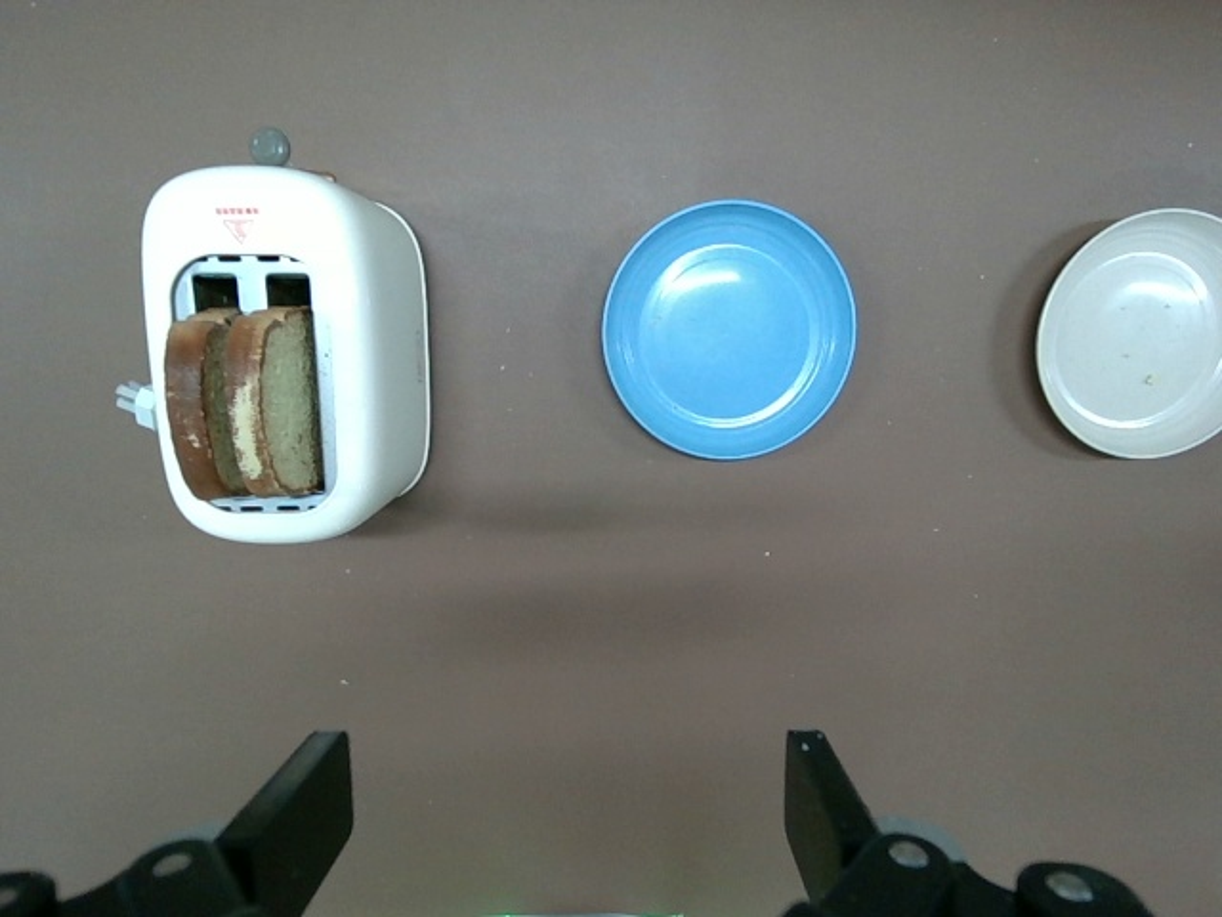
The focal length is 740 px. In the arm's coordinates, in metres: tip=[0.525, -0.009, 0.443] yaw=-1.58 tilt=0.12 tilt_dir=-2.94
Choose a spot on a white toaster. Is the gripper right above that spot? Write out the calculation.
White toaster: at (249, 237)
Where the gripper would land: (590, 429)
Gap right in the image ≈ -0.186 m
Gap up in the image ≈ 0.139 m
Image right, in the arm's axes = (cos(yaw), sin(yaw)) = (cos(-1.58), sin(-1.58)) = (-0.009, -1.000)
Image up, in the arm's axes = (-sin(yaw), cos(yaw)) = (1.000, -0.009)
Move = gap right · image right + gap up · image up = -0.186 · (-0.009, -1.000) + 0.139 · (1.000, -0.009) = (0.141, 0.185) m
New position = tip + move = (0.525, -0.009) + (0.141, 0.185) = (0.666, 0.176) m
Length of the move = √(0.141² + 0.185²) = 0.233 m
Lined up (within 0.02 m)? 0.233 ≥ 0.02, so no
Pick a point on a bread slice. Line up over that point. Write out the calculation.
Bread slice: at (270, 352)
Where the gripper would land: (590, 429)
Gap right in the image ≈ -0.164 m
Gap up in the image ≈ 0.077 m
Image right, in the arm's axes = (cos(yaw), sin(yaw)) = (cos(-1.58), sin(-1.58)) = (-0.009, -1.000)
Image up, in the arm's axes = (-sin(yaw), cos(yaw)) = (1.000, -0.009)
Move = gap right · image right + gap up · image up = -0.164 · (-0.009, -1.000) + 0.077 · (1.000, -0.009) = (0.078, 0.163) m
New position = tip + move = (0.525, -0.009) + (0.078, 0.163) = (0.603, 0.154) m
Length of the move = √(0.078² + 0.163²) = 0.181 m
Lined up to begin with (within 0.02 m)? 0.181 ≥ 0.02, so no
